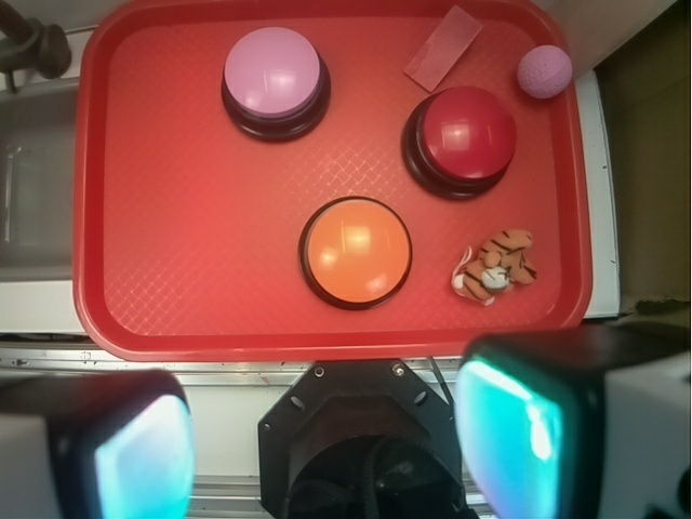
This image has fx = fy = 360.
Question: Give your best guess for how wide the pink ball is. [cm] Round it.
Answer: 4 cm or so.

